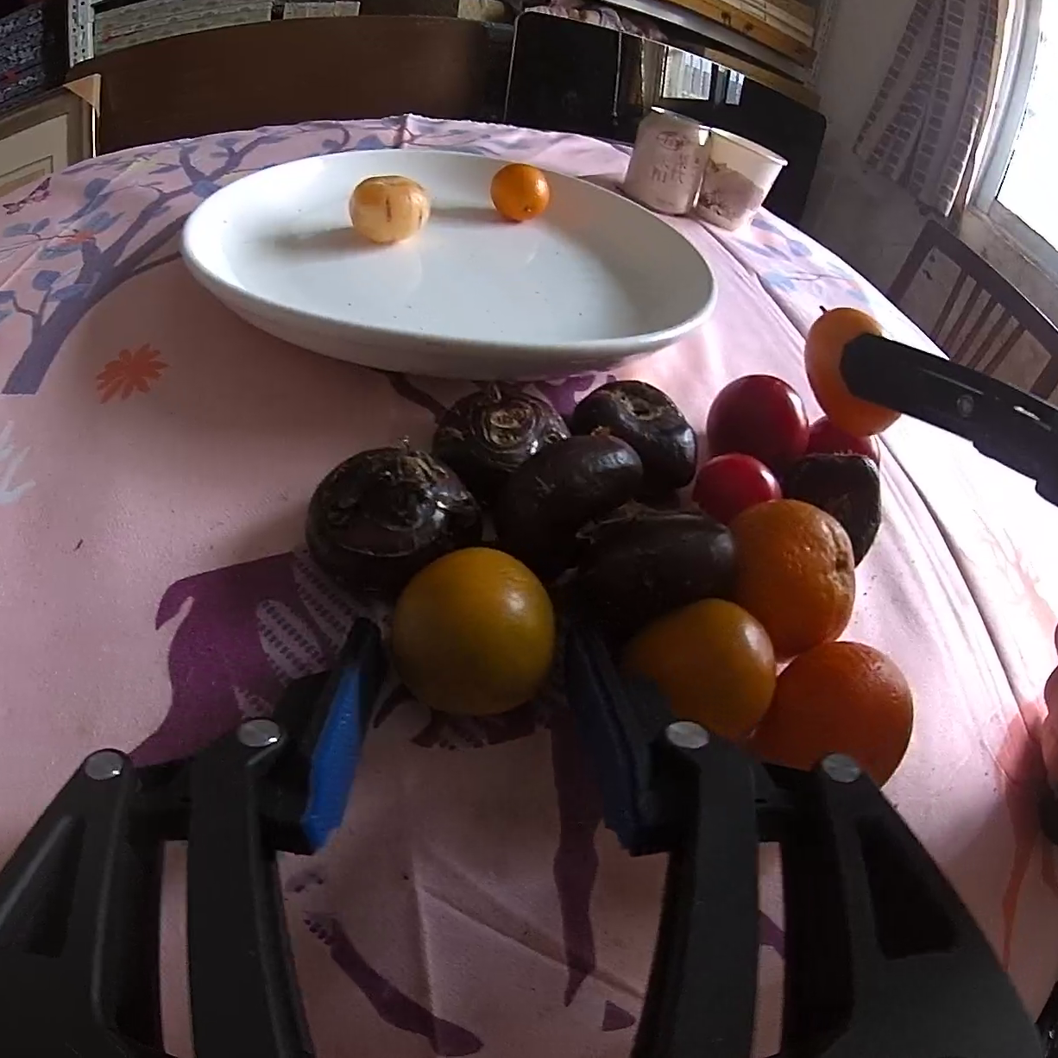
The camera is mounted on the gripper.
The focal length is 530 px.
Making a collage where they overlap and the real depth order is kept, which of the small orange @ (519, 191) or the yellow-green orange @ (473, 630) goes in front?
the yellow-green orange
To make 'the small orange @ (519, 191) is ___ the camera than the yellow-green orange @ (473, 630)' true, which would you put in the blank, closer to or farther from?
farther from
